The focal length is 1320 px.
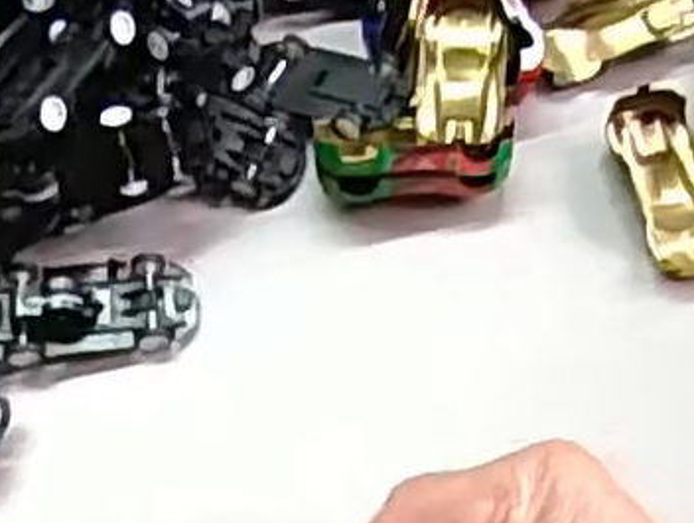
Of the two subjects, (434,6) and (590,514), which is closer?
(590,514)

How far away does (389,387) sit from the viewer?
41.6 centimetres

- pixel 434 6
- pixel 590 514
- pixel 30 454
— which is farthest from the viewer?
pixel 434 6

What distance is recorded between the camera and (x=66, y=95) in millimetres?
385

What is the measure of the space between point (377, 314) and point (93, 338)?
0.09m

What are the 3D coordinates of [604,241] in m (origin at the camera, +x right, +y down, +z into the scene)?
(0.084, -0.006, 0.426)

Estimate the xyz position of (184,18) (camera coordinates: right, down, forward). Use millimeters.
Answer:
(-51, -76, 411)

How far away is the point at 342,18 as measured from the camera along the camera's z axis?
0.47m

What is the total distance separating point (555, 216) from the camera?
1.421 ft

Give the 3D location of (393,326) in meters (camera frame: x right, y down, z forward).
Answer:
(0.015, 0.021, 0.422)

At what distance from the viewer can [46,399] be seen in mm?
407

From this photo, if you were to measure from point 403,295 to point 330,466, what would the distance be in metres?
0.06

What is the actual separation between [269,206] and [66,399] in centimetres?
9.0

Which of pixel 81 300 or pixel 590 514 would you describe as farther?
pixel 81 300

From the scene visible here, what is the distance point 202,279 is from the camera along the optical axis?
1.387ft

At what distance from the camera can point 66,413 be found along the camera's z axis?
40.6 cm

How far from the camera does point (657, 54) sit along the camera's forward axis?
463mm

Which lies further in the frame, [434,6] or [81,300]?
[434,6]

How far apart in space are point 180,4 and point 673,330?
0.18 metres

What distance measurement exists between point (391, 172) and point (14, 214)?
11.7 cm

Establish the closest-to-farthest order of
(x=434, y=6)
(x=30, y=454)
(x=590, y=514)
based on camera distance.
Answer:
(x=590, y=514) < (x=30, y=454) < (x=434, y=6)

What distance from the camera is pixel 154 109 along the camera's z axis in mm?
421

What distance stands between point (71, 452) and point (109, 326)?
39mm
